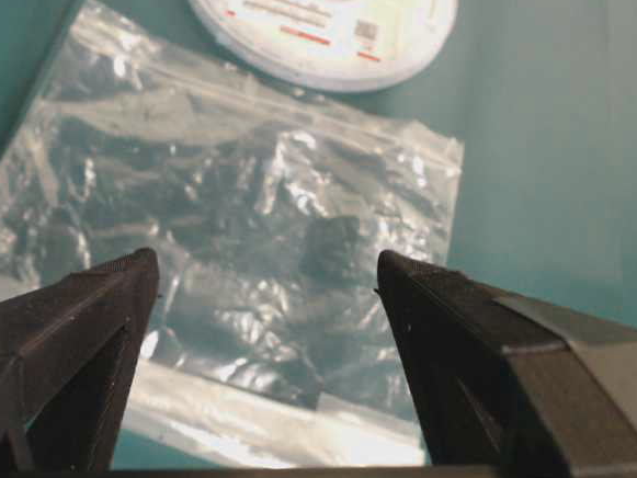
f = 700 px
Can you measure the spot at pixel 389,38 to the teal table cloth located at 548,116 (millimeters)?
112 mm.
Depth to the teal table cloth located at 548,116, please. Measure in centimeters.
44.3 cm.
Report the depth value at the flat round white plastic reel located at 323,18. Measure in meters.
0.423 m.
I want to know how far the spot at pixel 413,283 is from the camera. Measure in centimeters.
12.6 cm.
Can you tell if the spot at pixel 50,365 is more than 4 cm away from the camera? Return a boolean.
True
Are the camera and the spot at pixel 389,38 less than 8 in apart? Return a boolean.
False
